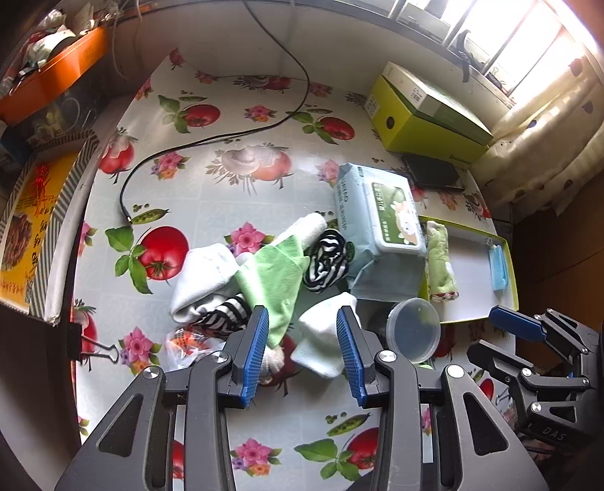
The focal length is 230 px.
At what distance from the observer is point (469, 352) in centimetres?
11.7

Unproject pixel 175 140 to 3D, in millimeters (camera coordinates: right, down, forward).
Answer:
(-198, -178, 298)

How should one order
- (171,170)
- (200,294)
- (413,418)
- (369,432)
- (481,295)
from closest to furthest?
(413,418)
(200,294)
(369,432)
(171,170)
(481,295)

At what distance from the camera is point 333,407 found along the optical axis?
0.731ft

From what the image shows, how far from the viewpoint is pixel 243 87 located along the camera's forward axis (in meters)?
0.378

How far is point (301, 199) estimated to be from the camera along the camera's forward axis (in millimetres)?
306

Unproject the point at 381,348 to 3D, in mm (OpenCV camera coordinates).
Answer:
(33, 39, 86)

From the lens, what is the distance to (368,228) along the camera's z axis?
0.786ft

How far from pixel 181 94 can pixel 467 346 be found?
0.674m

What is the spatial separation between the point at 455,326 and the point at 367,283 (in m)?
0.194

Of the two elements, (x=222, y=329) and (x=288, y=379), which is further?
(x=288, y=379)

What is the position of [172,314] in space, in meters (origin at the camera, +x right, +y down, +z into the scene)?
(-0.113, 0.053, 0.177)

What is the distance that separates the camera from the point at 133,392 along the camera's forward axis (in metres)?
0.053

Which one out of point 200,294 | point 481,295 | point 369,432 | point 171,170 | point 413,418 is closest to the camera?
point 413,418

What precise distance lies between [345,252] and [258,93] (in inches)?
14.42

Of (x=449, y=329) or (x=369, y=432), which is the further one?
(x=449, y=329)

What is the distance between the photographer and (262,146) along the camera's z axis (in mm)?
326

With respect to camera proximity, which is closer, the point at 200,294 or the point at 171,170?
the point at 200,294

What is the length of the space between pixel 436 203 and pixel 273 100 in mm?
366

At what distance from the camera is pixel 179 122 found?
1.018 feet

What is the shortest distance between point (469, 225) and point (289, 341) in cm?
41.2

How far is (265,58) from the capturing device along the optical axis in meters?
0.348

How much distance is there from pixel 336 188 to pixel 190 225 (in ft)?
0.636
